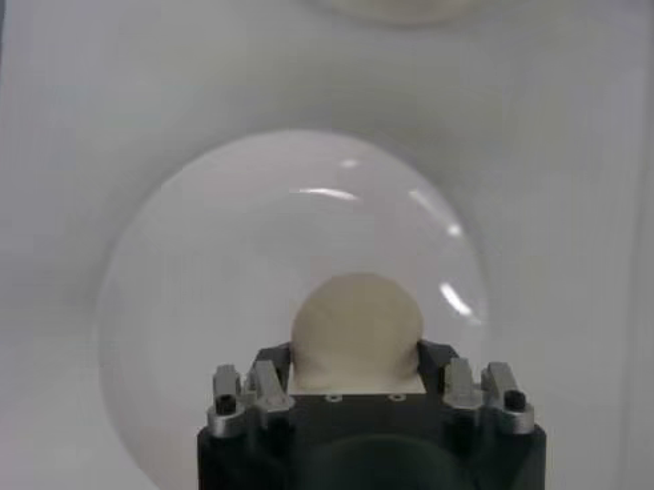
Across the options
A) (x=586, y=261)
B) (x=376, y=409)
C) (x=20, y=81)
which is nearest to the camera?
(x=376, y=409)

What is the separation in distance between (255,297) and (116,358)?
0.357 feet

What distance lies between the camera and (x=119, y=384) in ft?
1.040

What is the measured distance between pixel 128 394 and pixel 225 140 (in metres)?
0.207

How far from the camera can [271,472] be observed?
0.421 feet

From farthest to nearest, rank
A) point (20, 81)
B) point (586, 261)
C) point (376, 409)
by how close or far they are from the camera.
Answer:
point (586, 261) → point (20, 81) → point (376, 409)

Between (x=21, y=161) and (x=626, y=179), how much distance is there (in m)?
0.555

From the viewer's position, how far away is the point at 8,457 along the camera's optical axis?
1.031 ft

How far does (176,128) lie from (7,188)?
0.413ft

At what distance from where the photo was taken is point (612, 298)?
0.450 metres

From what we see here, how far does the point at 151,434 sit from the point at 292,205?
203 mm

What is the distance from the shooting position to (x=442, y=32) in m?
0.405

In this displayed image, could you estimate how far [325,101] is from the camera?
14.79 inches

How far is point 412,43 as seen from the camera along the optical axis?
15.63 inches

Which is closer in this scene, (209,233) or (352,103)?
(209,233)

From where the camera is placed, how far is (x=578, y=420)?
44.0 cm

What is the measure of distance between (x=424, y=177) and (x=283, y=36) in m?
0.170

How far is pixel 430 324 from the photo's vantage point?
1.261 feet

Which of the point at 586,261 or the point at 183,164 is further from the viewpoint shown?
the point at 586,261

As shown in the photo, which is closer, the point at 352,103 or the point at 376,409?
the point at 376,409

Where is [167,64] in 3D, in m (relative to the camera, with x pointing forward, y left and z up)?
(0.344, 0.124, 0.140)

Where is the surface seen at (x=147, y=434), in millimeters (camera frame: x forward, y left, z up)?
(321, 133, -140)

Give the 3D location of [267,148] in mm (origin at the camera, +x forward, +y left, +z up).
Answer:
(335, 45, 73)
